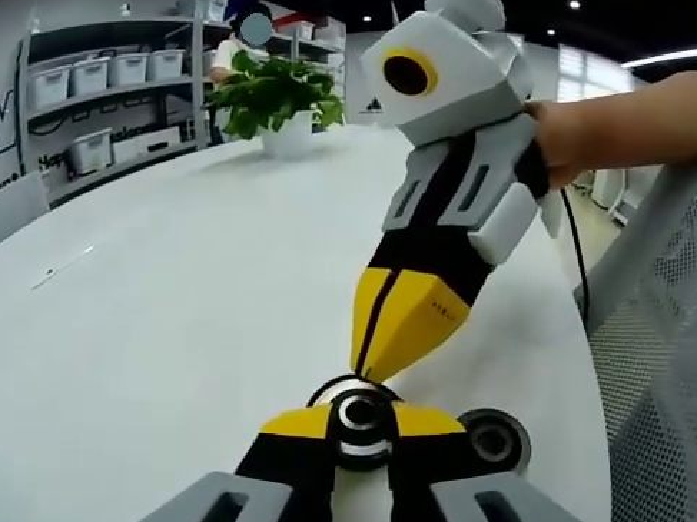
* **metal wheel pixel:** column 362, row 435
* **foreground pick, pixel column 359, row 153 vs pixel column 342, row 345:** pixel column 342, row 345
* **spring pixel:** not visible
